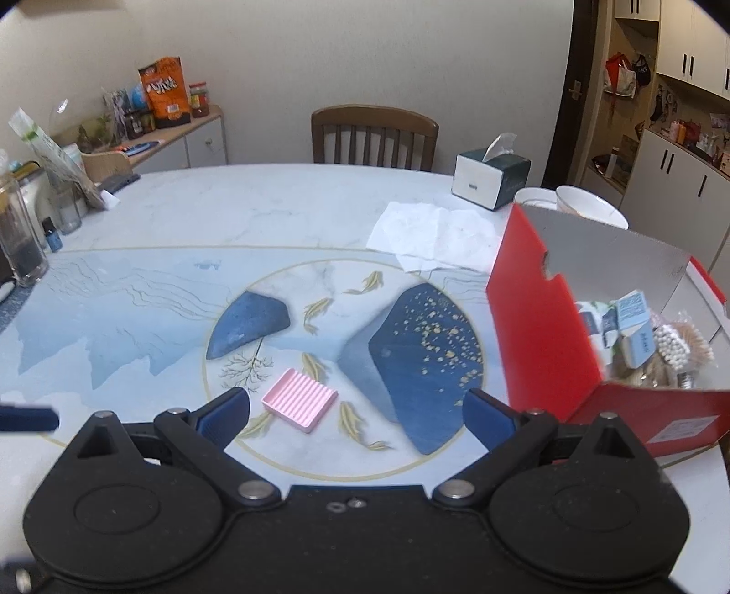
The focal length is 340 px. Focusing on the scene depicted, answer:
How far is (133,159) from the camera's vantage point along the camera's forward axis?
0.650m

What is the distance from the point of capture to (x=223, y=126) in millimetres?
1101

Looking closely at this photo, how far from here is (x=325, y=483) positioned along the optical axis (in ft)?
0.665

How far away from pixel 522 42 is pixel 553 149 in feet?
6.671

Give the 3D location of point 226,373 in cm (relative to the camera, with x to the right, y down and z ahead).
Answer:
(-10.7, 5.0, 26.3)

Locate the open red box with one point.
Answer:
(545, 329)

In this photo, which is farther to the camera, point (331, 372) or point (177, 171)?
point (177, 171)

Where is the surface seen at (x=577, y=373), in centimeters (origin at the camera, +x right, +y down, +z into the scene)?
(12.1, 3.3, 15.7)

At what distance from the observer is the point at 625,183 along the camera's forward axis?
1856 millimetres

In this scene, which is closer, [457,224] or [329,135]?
[457,224]

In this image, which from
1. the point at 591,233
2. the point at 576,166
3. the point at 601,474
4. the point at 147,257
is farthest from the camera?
the point at 576,166

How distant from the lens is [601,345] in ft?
0.737

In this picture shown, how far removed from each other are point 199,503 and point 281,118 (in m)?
1.312

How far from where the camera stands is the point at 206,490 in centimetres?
5.2

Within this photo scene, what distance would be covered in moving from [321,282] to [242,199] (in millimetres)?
254

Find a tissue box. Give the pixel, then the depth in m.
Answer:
(491, 176), 0.473 m

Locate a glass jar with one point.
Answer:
(21, 242)

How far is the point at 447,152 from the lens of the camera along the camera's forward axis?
3.797 ft

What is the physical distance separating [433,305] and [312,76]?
1075 millimetres

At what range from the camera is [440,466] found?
213 mm

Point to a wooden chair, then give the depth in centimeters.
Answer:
(374, 135), 112.3 centimeters

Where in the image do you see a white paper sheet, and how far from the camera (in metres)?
(434, 236), 0.425 metres
